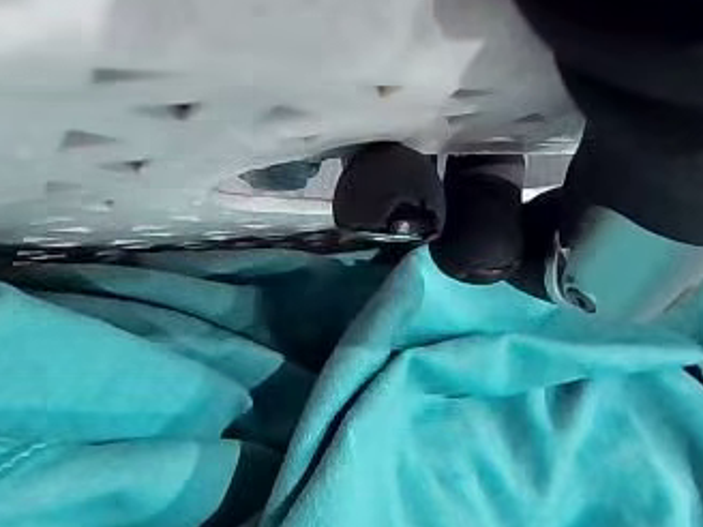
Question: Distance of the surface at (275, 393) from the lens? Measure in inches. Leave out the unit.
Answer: 5.8

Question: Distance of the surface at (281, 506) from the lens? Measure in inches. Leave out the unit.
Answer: 5.0

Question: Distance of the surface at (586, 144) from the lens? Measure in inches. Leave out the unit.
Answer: 3.1

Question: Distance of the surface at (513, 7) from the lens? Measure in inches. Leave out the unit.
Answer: 2.6

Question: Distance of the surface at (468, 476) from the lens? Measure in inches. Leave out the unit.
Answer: 5.9

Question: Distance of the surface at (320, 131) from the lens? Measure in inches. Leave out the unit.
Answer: 3.4

